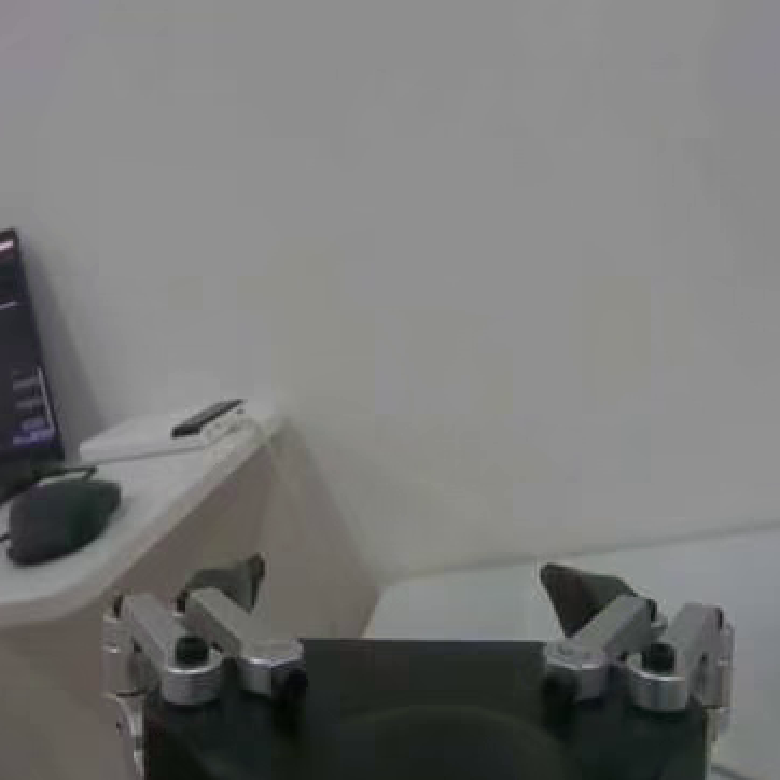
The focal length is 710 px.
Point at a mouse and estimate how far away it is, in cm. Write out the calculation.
Position in the image: (61, 513)
Edge pixels: (9, 522), (106, 522)
Apparent size = 106 - 9 = 97 px
Actual size ≈ 6.3 cm
Depth = focal length * actual size / apparent size = 710 * 6.3 / 97 = 46.1 cm
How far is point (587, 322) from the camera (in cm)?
62.4
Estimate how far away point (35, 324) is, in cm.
74.7
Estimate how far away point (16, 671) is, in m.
0.945
